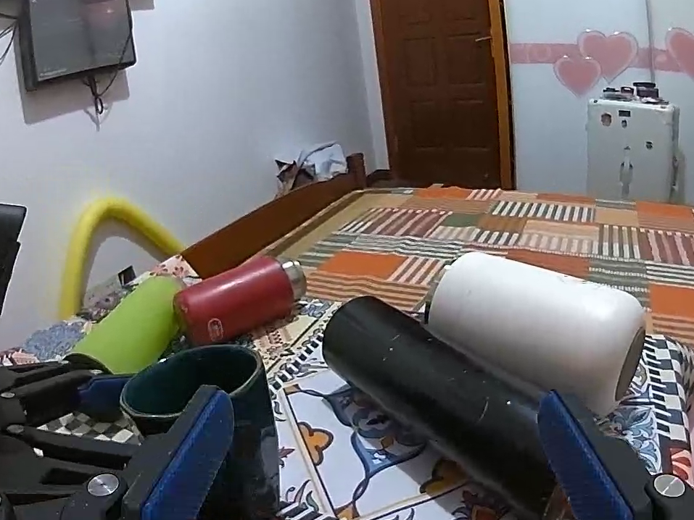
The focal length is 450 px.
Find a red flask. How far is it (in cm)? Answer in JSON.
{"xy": [216, 310], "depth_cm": 37.5}
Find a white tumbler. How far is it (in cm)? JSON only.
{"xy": [563, 333], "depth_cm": 23.3}
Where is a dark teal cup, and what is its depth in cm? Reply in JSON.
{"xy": [241, 502], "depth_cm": 18.5}
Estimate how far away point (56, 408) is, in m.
0.167
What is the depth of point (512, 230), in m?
1.064
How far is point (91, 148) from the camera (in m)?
1.170
